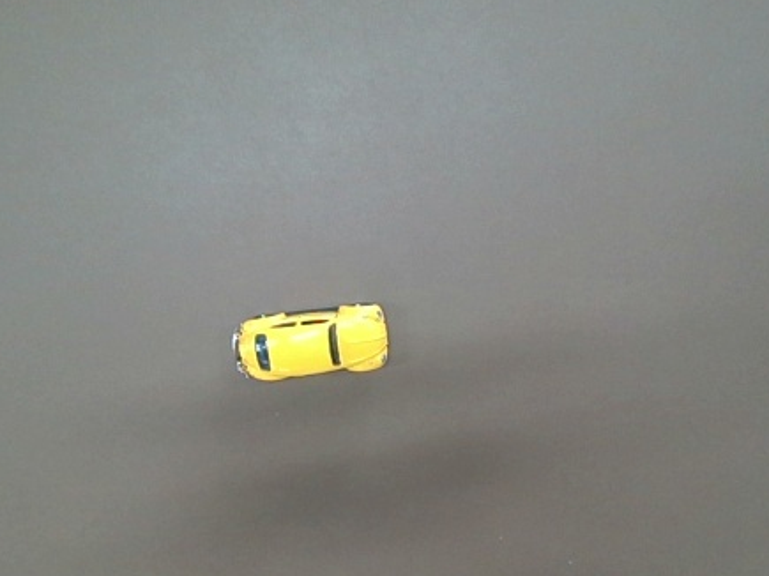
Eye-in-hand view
Q: What distance separates the car located at (x=310, y=341) from the camera?
A: ~467 mm
Q: Planning a pinch grasp: is the car located at (x=310, y=341) narrower than the 66 mm finger gap?
A: yes
Q: wondering how long the car located at (x=310, y=341) is
A: ~108 mm
